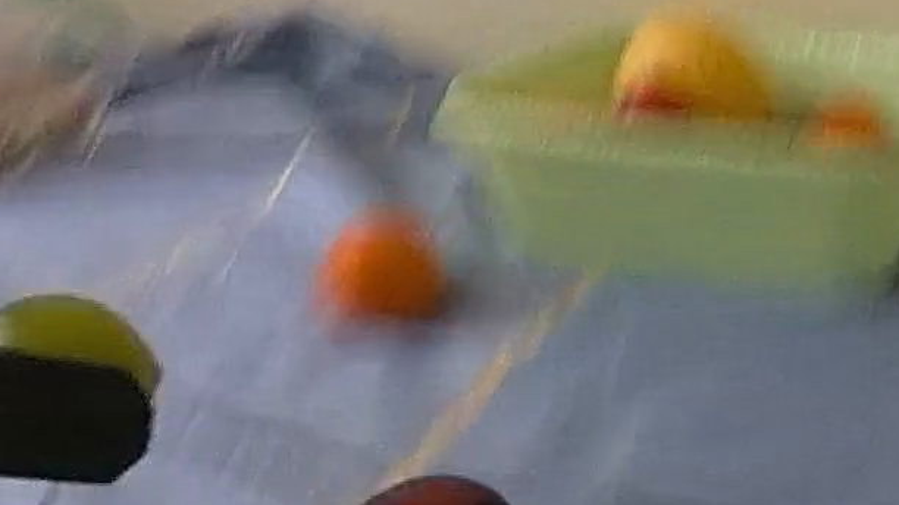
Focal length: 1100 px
Q: With x increasing toward the image's left edge, which of the orange near (376, 272) or the yellow fruit near (679, 60) has the larger x?
A: The orange
Q: If something is placed just left of the orange near (376, 272) in the picture, is it on the side of the orange near (376, 272) that faces the yellow fruit near (679, 60)?
A: No
Q: Calling sorted(objects, key=lambda o: o.y) on pixel coordinates with y pointing down, which is first, the yellow fruit near (679, 60) or the orange near (376, 272)?
A: The yellow fruit
